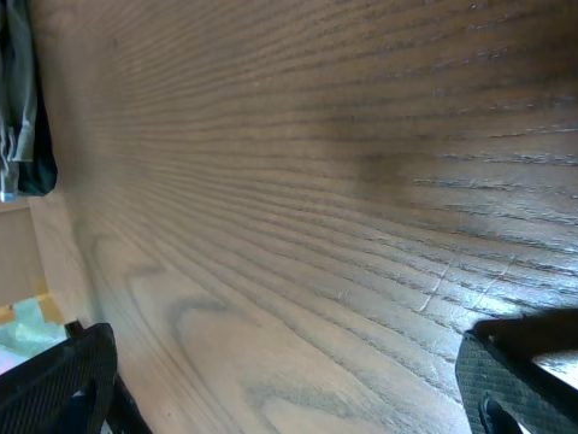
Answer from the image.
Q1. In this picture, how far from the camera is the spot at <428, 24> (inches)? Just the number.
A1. 3.4

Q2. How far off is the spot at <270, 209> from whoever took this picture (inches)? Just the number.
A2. 5.9

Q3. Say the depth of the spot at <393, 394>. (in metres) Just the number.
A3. 0.118

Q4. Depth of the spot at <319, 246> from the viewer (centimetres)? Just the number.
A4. 13.1

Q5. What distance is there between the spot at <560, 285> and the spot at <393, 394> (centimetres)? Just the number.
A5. 6.2

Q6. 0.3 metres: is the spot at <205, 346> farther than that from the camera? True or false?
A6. False

